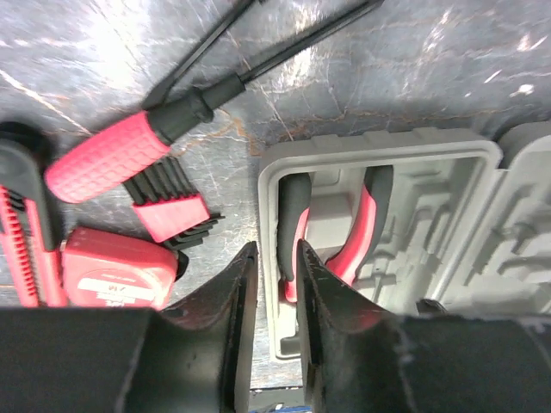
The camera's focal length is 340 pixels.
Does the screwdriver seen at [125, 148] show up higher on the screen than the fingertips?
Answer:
yes
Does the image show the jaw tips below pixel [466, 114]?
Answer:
yes
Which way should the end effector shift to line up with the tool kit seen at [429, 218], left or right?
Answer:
right
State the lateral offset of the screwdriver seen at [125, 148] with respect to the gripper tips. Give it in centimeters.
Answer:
6.2 left
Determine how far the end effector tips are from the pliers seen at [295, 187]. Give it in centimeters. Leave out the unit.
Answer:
3.3
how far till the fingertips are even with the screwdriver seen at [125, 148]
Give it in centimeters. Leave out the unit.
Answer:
2.8
